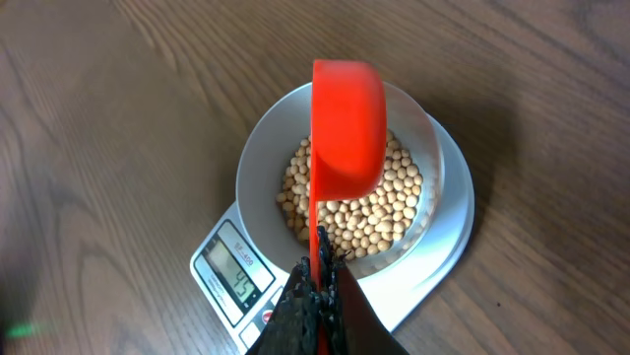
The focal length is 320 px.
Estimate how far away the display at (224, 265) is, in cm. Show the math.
Actual size: about 5.2 cm
Edge pixels: (211, 248), (248, 297)
Apparent size = sqrt((248 - 211)^2 + (297 - 248)^2) = 61 px
Distance = focal length * actual size / apparent size = 320 * 5.2 / 61 = 27.3 cm
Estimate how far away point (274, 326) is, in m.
0.07
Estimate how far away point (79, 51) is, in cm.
46.1
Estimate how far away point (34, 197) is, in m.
0.41
